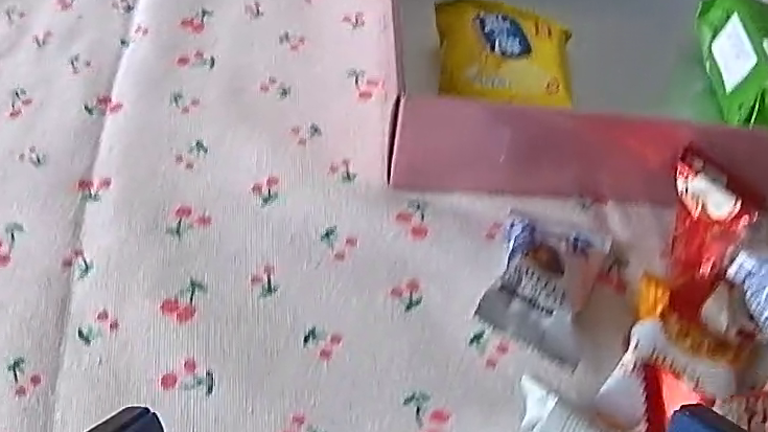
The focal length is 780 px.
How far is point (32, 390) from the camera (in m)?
0.222
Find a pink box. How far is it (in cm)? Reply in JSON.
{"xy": [631, 156], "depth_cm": 27.9}
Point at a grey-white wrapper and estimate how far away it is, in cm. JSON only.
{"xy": [542, 285], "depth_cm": 24.8}
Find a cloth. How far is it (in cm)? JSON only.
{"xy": [4, 169], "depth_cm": 27.7}
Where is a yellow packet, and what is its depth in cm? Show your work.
Pixel: (506, 51)
Endpoints: (438, 46), (567, 57)
Apparent size = √((567 - 438)² + (57 - 46)²) = 129 px
Physical size ≈ 5.4 cm
Depth = focal length × physical size / apparent size = 780 × 5.4 / 129 = 32.7 cm
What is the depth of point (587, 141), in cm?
27.3
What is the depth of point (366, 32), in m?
0.353
